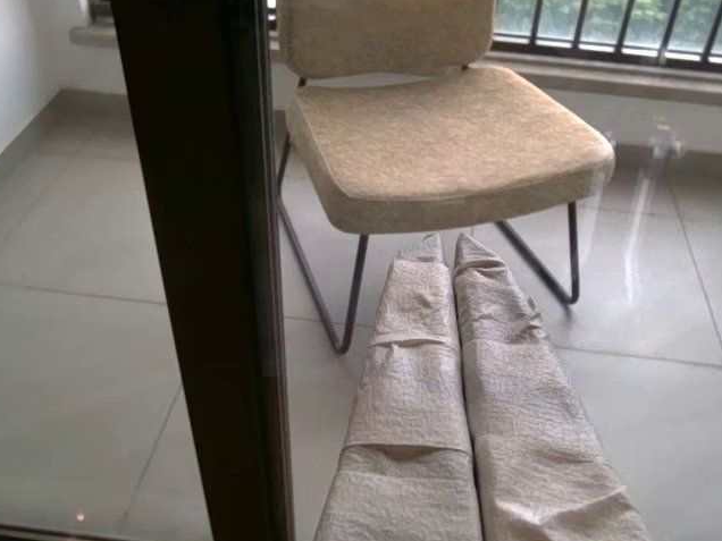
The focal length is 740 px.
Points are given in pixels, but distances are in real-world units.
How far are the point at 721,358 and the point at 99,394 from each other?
1.35 m

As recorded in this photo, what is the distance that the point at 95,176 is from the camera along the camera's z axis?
6.894 ft

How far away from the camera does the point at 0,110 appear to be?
2064 millimetres

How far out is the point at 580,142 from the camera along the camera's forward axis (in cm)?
155.9

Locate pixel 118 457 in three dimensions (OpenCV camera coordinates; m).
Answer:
(-0.461, 0.362, 1.421)

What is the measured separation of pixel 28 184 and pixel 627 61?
1.72 m

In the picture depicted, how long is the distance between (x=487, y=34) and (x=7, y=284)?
129.7cm

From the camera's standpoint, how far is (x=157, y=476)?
1.39 meters

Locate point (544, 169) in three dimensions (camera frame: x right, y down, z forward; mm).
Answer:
(370, -198, 1488)

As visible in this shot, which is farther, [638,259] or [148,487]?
[638,259]

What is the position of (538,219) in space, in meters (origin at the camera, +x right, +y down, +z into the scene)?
(0.484, -0.132, 2.000)

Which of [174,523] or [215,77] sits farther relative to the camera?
[174,523]

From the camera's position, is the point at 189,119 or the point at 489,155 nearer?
the point at 189,119

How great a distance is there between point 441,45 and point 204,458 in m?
1.28

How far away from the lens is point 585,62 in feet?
7.04

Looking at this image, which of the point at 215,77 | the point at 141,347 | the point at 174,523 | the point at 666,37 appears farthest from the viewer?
the point at 666,37

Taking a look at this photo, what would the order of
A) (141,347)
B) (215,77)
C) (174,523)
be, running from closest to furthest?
(215,77) → (174,523) → (141,347)

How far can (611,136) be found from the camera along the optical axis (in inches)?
86.40

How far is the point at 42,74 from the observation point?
2257mm

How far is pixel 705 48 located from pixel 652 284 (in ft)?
2.58

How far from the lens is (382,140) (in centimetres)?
156.8

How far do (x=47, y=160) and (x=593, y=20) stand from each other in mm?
1602

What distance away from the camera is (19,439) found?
1449 mm
